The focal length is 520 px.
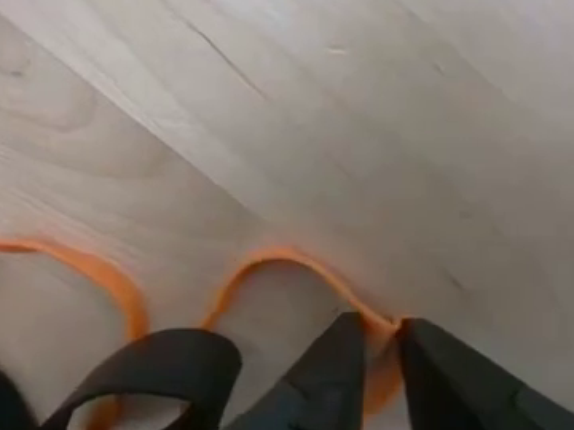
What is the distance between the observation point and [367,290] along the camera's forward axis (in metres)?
0.10

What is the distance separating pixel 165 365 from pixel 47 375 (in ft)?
0.13

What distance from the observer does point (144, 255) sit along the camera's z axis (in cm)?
11.1

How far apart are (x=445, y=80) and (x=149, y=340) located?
0.08 meters

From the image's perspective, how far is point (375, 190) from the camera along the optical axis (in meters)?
0.10

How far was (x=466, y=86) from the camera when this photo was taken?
0.287 ft

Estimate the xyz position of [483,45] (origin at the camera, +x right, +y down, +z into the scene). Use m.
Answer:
(0.034, -0.029, 0.087)

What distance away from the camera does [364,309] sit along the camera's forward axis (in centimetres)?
10.2

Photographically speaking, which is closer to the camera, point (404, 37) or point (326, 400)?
point (326, 400)

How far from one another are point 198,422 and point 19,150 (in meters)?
0.07

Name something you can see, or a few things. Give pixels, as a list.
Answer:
- thin orange rubber band (279, 254)

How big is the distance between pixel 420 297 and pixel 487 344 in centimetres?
1.8

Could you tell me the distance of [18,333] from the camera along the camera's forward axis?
122 mm

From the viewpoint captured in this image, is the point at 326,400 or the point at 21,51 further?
the point at 21,51

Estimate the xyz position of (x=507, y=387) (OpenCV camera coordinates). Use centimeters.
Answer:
(3.1, 2.4, 6.8)

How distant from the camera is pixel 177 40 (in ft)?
0.32

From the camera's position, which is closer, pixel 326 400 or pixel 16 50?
pixel 326 400

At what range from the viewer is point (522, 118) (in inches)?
3.48
